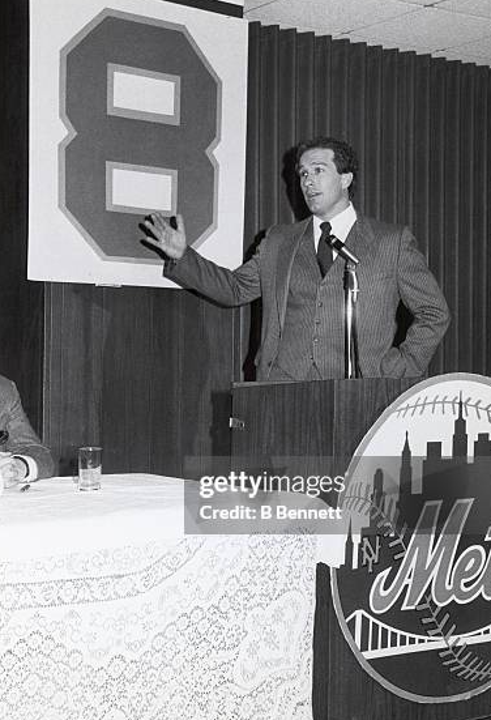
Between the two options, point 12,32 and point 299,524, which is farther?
point 12,32

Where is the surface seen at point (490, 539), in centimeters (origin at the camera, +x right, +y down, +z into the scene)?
(74, 54, 338)

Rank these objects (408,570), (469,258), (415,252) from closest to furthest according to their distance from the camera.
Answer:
(408,570)
(415,252)
(469,258)

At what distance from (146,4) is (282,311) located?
5.27 ft

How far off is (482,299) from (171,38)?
2.66 meters

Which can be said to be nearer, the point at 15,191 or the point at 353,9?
the point at 15,191

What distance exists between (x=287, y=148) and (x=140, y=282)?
1.45 meters

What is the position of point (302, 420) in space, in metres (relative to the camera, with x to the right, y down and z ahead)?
(0.16, 0.17, 3.20)

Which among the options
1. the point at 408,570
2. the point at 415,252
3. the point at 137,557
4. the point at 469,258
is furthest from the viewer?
the point at 469,258

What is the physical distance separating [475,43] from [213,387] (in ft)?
8.32

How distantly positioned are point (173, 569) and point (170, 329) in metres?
2.39

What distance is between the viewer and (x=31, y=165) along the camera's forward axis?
4360mm

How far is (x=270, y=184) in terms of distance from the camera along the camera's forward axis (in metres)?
5.66

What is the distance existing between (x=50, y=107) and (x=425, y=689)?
2.62m

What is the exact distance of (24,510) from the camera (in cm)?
256

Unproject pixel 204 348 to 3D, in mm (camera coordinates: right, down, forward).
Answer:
(-183, -52, 4925)

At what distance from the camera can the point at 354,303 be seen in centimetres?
321

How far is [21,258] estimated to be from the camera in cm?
438

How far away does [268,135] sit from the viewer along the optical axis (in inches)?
222

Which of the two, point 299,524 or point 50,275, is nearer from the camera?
point 299,524

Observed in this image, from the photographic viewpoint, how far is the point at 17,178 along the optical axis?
4.43m

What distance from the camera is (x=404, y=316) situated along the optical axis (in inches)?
237

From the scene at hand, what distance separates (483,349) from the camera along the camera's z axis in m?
6.53
